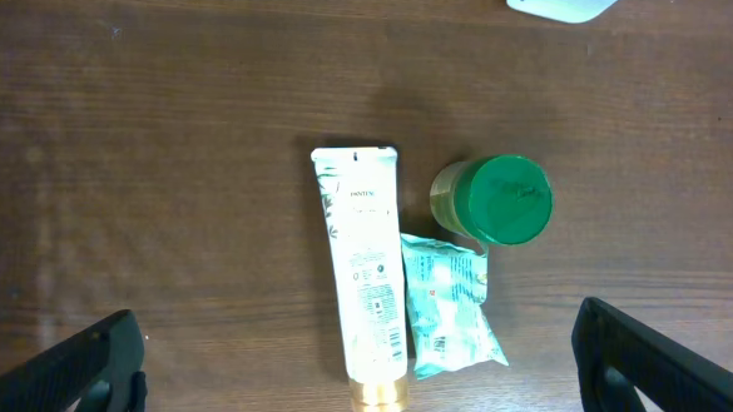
Q: the white tube @ (356, 169) less than 430mm from the end effector fingertips
A: yes
Q: Up or down from the gripper's aim in the wrist cam: how far to the barcode @ (395, 343)? Use a full sentence.
A: In the gripper's frame, the barcode @ (395, 343) sits relative to its pointing line, up or down, at 181mm down.
Q: Suppose you drive the end effector forward by 75mm. Would you still come up short of the barcode @ (395, 343)?
A: yes
Q: Must the jaws be moved left so they line up with the green-lidded jar @ (490, 192)?
A: no
Q: left or right for the barcode @ (395, 343)
Use a full sentence.
A: To grasp the barcode @ (395, 343), the jaws have to slide right.
Q: What is the projected distance from the fingertips to the green-lidded jar @ (490, 192) along the approach direction? Use a full sentence.
A: The forward offset of the green-lidded jar @ (490, 192) from the gripper's fingertips along the gripper's pointing direction is 187mm.
